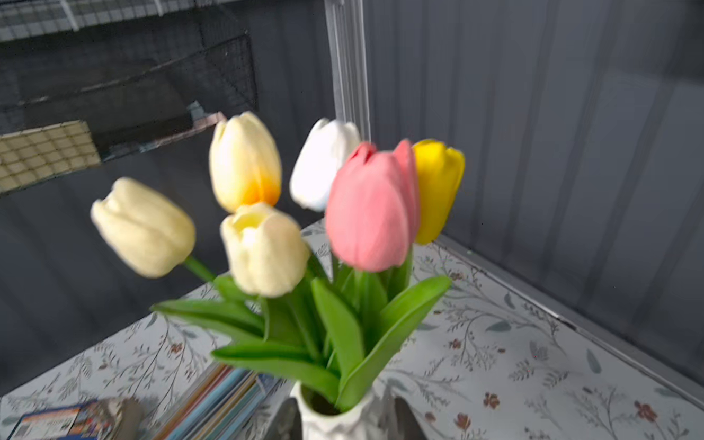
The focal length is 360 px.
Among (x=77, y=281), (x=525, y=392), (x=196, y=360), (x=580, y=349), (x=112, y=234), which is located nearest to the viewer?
(x=112, y=234)

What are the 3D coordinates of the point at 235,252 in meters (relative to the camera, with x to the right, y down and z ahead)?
(-0.048, 0.012, 0.145)

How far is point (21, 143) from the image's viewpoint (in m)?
0.28

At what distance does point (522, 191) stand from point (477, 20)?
198 millimetres

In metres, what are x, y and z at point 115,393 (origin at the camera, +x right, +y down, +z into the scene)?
(-0.285, 0.195, 0.428)

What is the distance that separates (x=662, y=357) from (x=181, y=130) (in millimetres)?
570

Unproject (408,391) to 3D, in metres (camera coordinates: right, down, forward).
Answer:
(0.063, 0.178, 0.401)

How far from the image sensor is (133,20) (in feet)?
1.35

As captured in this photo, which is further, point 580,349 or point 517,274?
point 517,274

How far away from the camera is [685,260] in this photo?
1.148 ft

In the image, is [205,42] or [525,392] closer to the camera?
[525,392]

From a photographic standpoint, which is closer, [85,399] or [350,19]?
[85,399]

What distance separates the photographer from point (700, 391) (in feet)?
1.23

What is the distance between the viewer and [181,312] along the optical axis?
0.19m

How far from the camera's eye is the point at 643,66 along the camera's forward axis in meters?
0.31

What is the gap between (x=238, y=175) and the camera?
150 millimetres

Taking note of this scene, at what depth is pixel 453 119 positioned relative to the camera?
485 mm

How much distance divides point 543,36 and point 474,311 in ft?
1.02

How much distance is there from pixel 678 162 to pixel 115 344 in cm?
67.1

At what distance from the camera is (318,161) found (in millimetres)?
157

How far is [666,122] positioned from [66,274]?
2.293ft

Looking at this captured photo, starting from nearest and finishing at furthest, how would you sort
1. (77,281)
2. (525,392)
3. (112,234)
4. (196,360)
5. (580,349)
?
(112,234) < (525,392) < (580,349) < (196,360) < (77,281)

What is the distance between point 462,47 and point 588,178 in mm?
201
